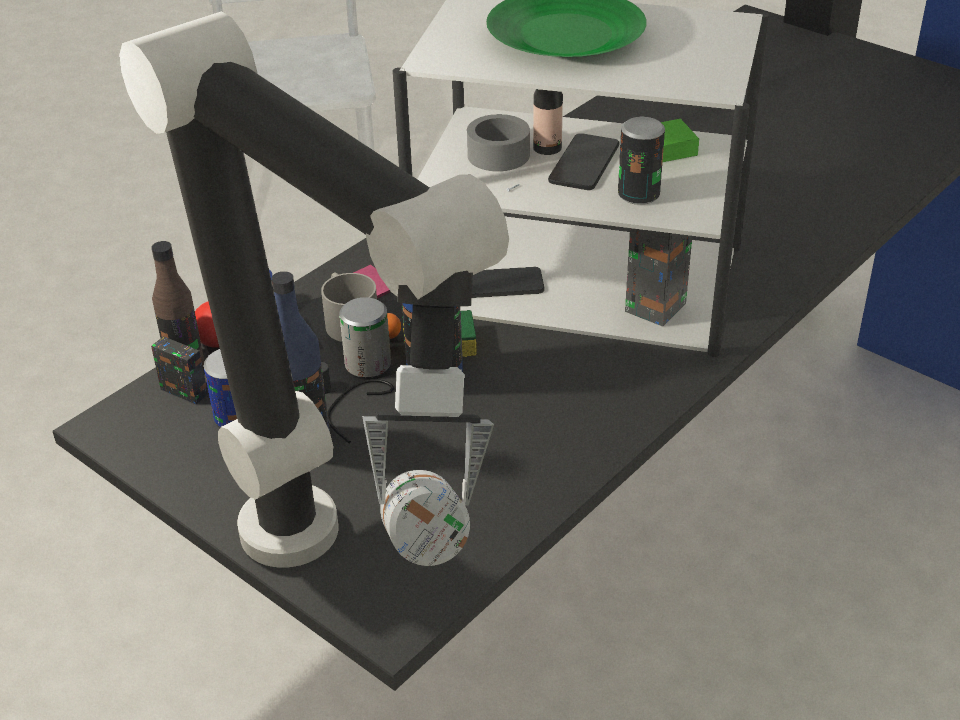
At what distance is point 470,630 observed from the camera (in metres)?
2.751

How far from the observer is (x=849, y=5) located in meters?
3.041

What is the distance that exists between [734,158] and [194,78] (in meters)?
0.826

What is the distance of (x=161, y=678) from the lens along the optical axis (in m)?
2.671

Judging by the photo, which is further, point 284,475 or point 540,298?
point 540,298

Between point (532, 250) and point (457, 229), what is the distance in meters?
1.005

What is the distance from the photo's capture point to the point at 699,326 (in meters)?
2.180

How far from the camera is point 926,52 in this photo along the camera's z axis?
291.5 centimetres

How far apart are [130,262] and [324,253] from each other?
21.93 inches

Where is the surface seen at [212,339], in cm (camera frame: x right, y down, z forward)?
(-43.0, -3.3, 213.4)

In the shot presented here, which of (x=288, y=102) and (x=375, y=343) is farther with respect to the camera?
(x=375, y=343)

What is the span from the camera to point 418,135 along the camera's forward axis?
171.54 inches

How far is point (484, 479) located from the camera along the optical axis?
192.1cm

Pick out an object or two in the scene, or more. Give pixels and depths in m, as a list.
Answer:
- bottle [547, 121]: 2.152 m

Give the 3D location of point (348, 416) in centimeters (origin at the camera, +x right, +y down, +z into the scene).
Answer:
(-20.1, 8.7, 203.5)

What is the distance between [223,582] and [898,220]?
1.572 m

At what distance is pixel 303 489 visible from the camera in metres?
1.763

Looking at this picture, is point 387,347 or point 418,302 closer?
point 418,302
